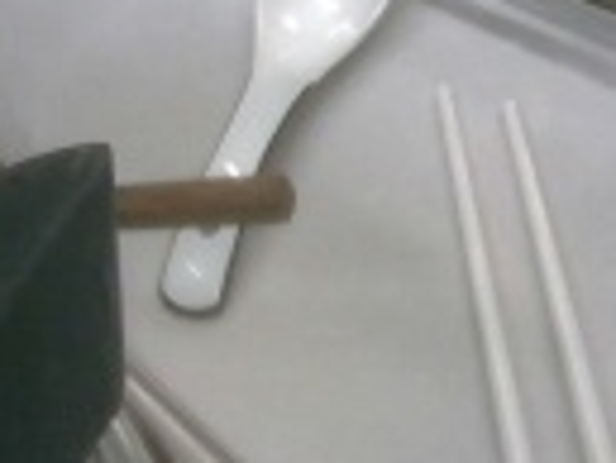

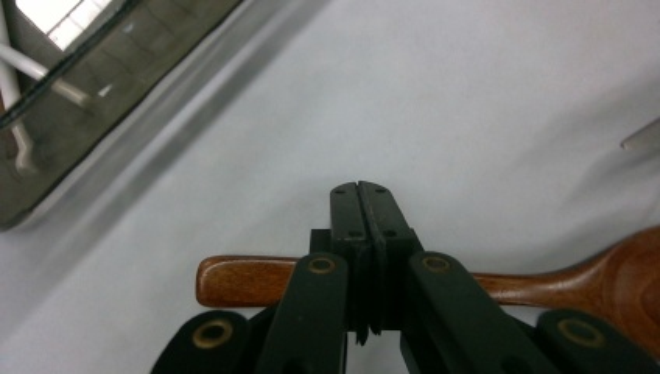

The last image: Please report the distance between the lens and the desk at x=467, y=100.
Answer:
The depth is 4.6 inches.
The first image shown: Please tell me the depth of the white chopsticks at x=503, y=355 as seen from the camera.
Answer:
The camera is 9.0 inches from the white chopsticks at x=503, y=355.
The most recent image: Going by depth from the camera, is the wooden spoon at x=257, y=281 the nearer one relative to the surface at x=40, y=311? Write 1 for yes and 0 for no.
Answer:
1
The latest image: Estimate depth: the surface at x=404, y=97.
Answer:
Depth: 4.6 inches.
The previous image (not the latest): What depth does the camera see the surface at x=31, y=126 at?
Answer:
11.7 inches from the camera.
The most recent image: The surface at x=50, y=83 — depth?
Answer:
Roughly 3.4 inches from the viewpoint.
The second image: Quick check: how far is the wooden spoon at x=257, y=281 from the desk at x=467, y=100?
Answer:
About 3.6 inches, straight-line.
